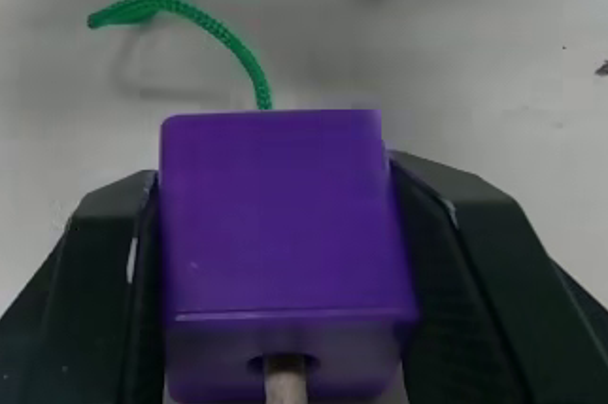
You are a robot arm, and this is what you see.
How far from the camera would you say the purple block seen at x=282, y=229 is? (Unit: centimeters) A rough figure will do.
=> Maybe 8 centimeters.
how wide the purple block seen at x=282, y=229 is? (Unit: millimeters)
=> roughly 27 millimeters
